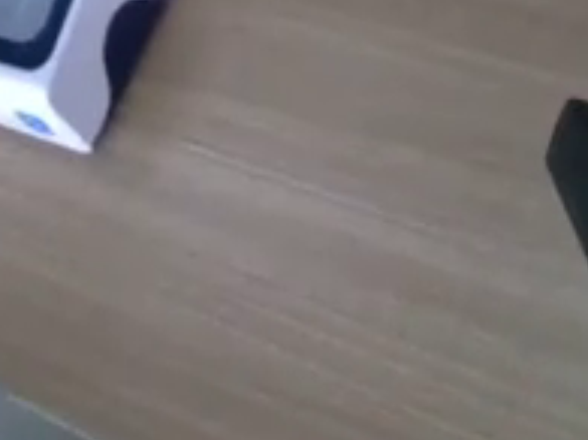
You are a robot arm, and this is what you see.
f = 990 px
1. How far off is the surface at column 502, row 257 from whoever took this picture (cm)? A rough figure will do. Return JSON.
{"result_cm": 37}
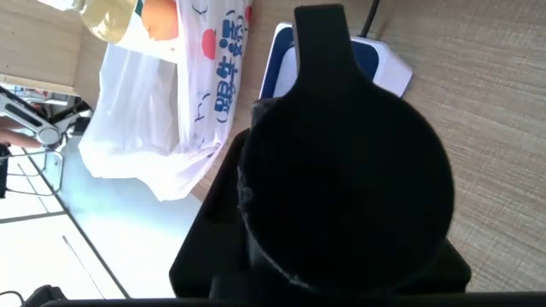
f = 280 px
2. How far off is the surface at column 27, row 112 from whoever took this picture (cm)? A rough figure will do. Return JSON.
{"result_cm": 146}
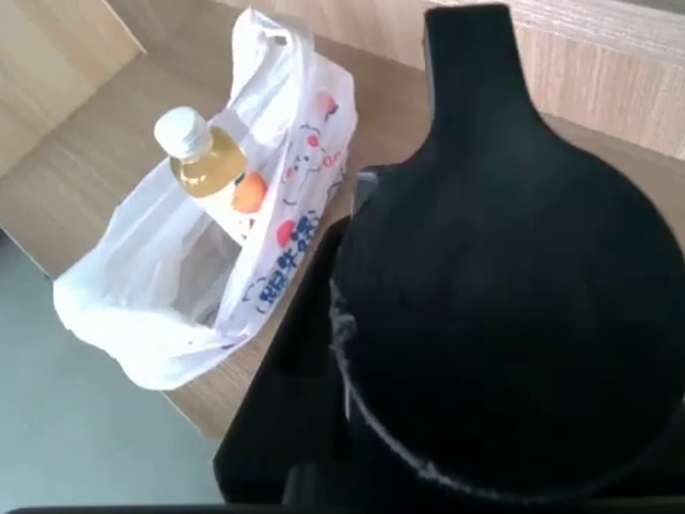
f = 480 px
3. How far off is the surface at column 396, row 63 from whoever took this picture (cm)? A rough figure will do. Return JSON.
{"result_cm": 59}
